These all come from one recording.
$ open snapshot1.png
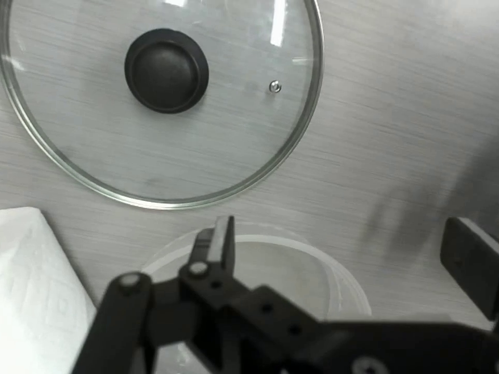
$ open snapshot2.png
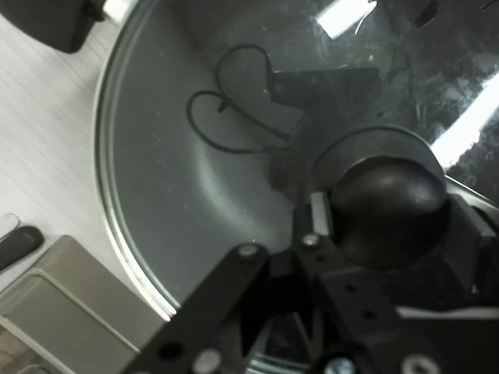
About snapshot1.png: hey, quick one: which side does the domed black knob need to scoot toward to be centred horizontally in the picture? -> right
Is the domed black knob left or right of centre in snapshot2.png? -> right
